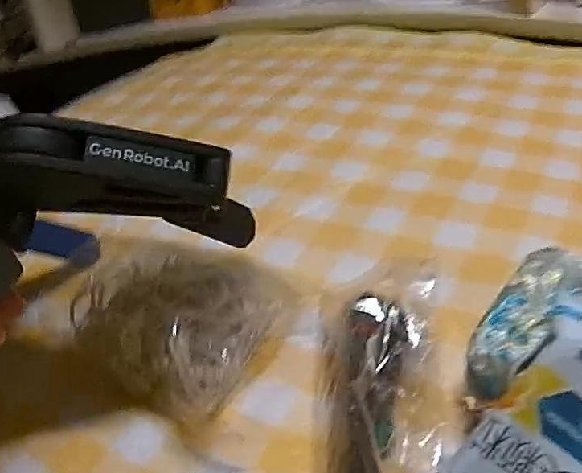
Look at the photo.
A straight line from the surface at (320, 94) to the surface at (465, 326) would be 259 mm long.
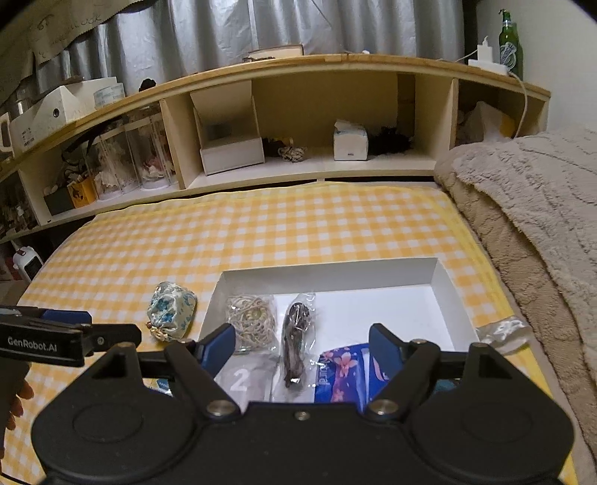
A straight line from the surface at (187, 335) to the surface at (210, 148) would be 528 mm long.
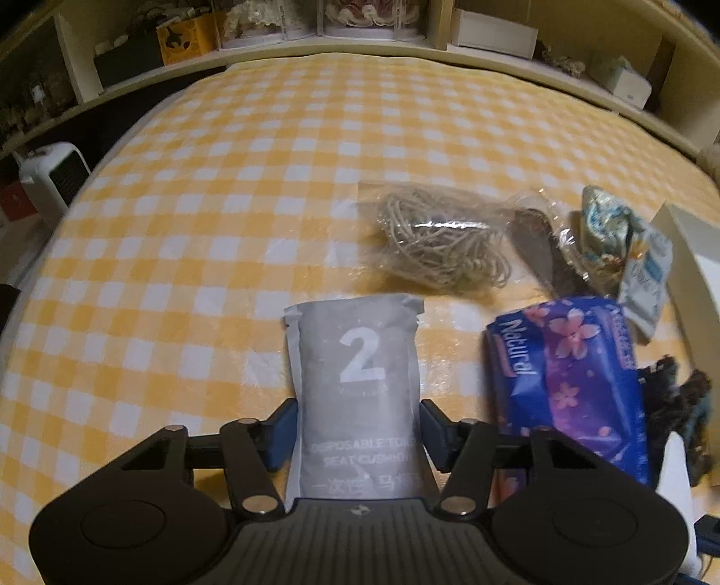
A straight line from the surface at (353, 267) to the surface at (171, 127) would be 281 mm long.
